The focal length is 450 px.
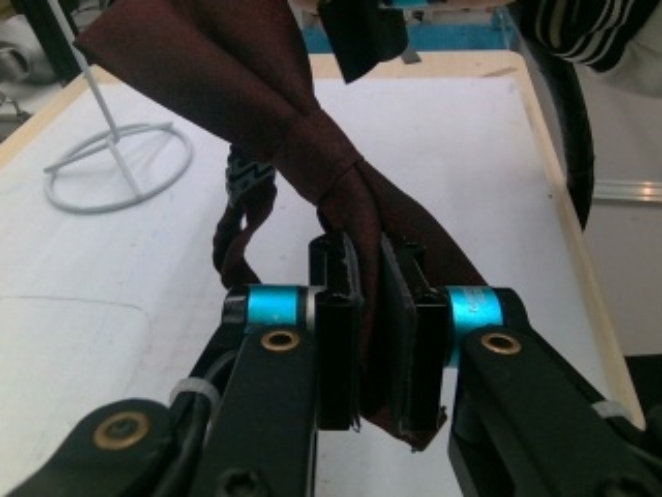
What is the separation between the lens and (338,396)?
0.081 m

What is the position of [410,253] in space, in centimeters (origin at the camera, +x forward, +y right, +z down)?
(9.1, 1.6, 0.1)

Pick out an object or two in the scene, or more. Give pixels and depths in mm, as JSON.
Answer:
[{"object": "cloth", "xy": [375, 222], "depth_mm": 94}]

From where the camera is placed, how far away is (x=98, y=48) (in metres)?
0.087

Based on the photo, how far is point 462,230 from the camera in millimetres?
327

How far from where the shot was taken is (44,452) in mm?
235

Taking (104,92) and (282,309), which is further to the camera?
(104,92)

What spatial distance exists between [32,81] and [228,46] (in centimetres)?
239.5

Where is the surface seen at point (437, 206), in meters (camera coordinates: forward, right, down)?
(0.346, 0.081, -0.032)

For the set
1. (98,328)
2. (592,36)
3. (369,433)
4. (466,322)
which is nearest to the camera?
(466,322)

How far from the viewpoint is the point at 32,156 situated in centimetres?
44.1

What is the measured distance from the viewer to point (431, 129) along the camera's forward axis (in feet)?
1.378

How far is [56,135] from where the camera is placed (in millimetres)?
468

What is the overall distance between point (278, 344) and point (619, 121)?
1.805 metres

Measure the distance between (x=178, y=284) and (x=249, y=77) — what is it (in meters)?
0.244

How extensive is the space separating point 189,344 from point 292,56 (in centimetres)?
22.1

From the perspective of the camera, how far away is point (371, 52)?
0.209m
